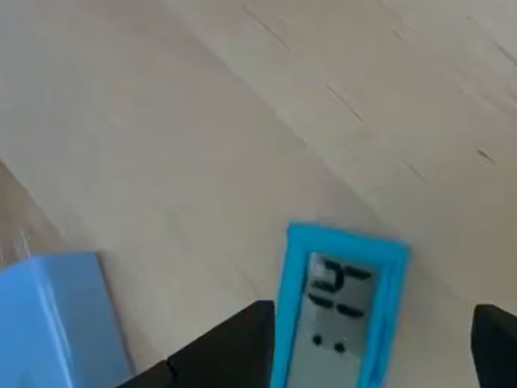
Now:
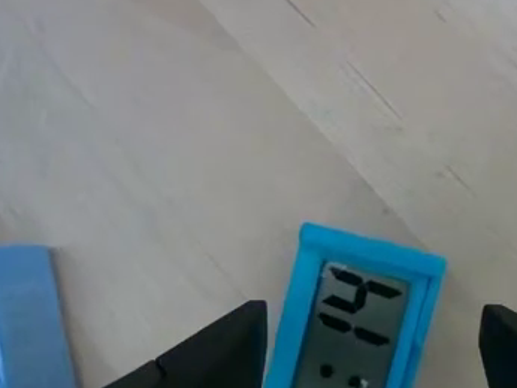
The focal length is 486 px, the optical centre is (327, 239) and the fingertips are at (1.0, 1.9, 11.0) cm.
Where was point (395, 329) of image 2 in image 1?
[368, 304]
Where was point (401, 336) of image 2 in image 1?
[373, 310]
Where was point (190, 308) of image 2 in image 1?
[210, 293]
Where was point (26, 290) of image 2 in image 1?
[81, 287]
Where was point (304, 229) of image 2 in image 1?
[290, 227]
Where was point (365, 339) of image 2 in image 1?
[345, 313]
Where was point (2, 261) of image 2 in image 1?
[61, 266]
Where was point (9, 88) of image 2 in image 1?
[51, 119]
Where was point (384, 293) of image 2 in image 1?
[358, 275]
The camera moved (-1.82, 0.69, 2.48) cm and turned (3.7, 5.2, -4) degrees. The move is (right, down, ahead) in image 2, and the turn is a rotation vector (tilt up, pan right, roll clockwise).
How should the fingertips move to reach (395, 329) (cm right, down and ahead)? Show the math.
Same point in image 1: (368, 304)
Lens distortion: small
Without the rotation = (368, 304) rotated by (-3.7, -5.2, 4) degrees = (318, 337)
Shift in x = 318 - 395 = -77 px
Pixels from centre = 318 - 327 = -9 px
Depth = (focal length * move right - pixels from centre * move ahead) / shift = (486 * (-1.82) - (-9) * 2.48) / (-77) = (-884.52 - (-22.32)) / (-77) = -862.2 / (-77) = 11.2 cm
Right of the camera = (x - centre x) * depth / focal length = (395 - 327) * 11.2 / 486 = 1.6 cm
Down from the camera = (y - centre y) * depth / focal length = (329 - 239) * 11.2 / 486 = 2.1 cm
From the fingertips = (right, down, depth) - fingertips = (1.6, 2.1, 11.2) - (1.0, 1.9, 11.0) = (0.6, 0.2, 0.2) cm
Between the fingers? yes
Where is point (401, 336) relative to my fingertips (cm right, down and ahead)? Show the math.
Same point in image 1: (373, 310)
Lens distortion: small
Without the rotation = (373, 310) rotated by (-3.7, -5.2, 4) degrees = (323, 344)
Shift in x = 323 - 401 = -78 px
Pixels from centre = 323 - 327 = -4 px
Depth = (focal length * move right - pixels from centre * move ahead) / shift = (486 * (-1.82) - (-4) * 2.48) / (-78) = (-884.52 - (-9.92)) / (-78) = -874.6 / (-78) = 11.2 cm
Right of the camera = (x - centre x) * depth / focal length = (401 - 327) * 11.2 / 486 = 1.7 cm
Down from the camera = (y - centre y) * depth / focal length = (336 - 239) * 11.2 / 486 = 2.2 cm
From the fingertips = (right, down, depth) - fingertips = (1.7, 2.2, 11.2) - (1.0, 1.9, 11.0) = (0.7, 0.3, 0.2) cm
Between the fingers? yes
